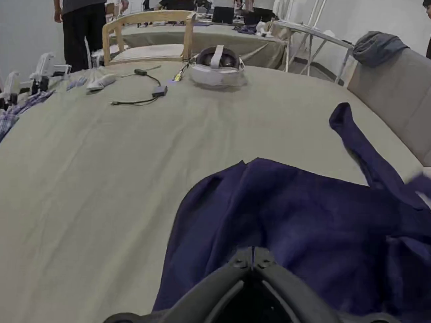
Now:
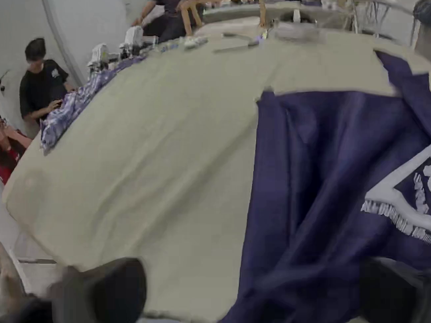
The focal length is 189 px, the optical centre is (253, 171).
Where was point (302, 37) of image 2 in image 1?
[219, 83]
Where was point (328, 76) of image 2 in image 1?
[235, 157]
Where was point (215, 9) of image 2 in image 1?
[144, 29]
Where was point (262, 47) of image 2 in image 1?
[168, 98]
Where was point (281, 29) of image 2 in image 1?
[197, 71]
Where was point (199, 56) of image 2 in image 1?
[95, 109]
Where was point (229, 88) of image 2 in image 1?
[108, 185]
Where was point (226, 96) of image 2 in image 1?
[103, 203]
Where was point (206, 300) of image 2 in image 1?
out of view
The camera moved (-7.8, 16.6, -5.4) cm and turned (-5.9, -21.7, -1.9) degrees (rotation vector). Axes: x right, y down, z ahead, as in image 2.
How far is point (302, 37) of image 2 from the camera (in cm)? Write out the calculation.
Match in image 1: (219, 83)
Lens distortion: too large to triangulate
Estimated depth ≈ 56.8 cm
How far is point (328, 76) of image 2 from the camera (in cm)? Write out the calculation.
Match in image 1: (235, 157)
Lens distortion: too large to triangulate
Estimated depth ≈ 39.5 cm
